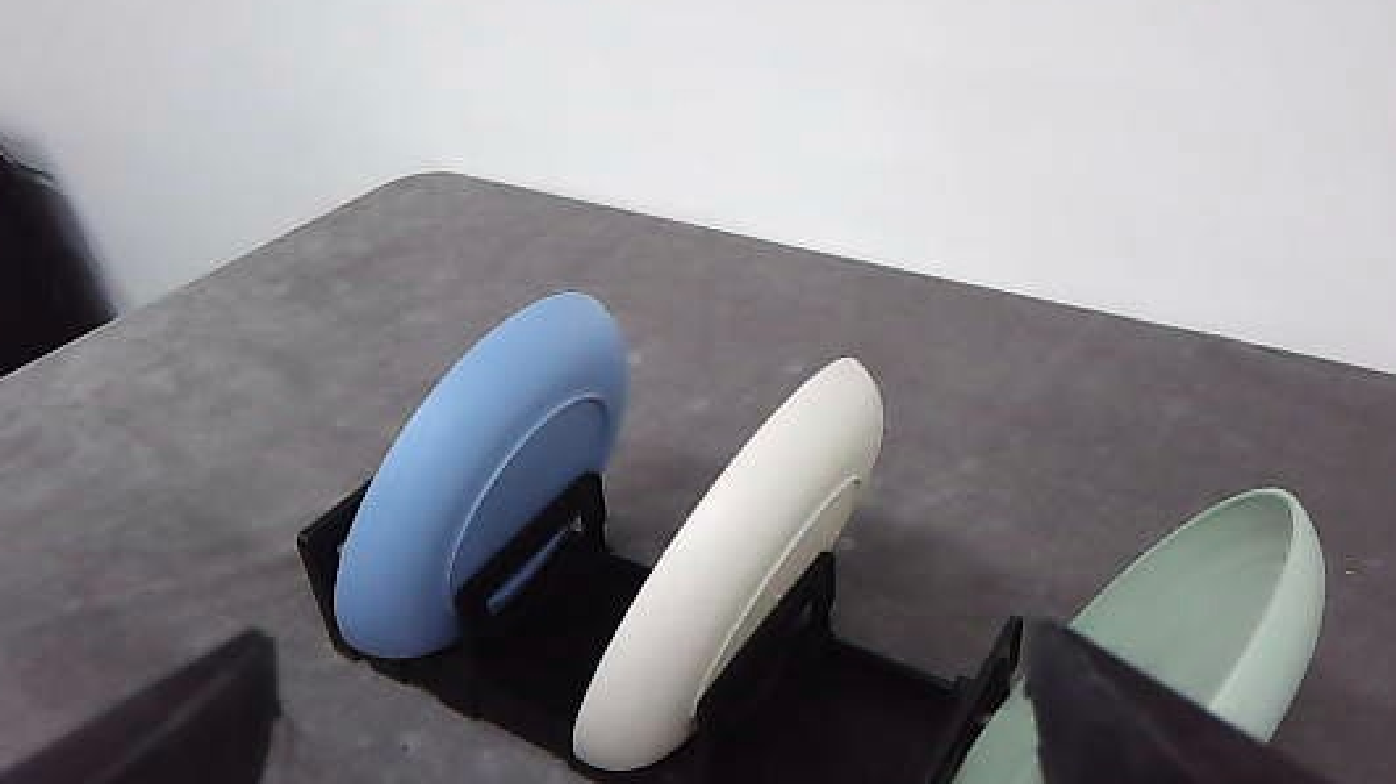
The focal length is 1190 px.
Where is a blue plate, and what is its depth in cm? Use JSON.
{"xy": [516, 422], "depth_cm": 51.0}
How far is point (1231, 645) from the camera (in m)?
0.39
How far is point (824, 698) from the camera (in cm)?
55.5
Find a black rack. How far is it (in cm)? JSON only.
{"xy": [826, 751], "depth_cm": 53.0}
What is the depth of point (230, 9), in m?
1.24
